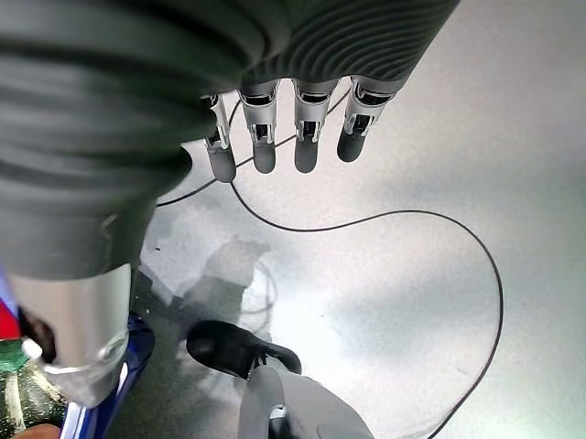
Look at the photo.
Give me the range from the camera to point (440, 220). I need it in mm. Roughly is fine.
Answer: 598
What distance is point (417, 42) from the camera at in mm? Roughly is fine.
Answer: 73
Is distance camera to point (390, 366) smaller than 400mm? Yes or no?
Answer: No
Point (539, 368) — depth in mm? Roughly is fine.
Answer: 566
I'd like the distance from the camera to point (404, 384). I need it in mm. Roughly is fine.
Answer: 540
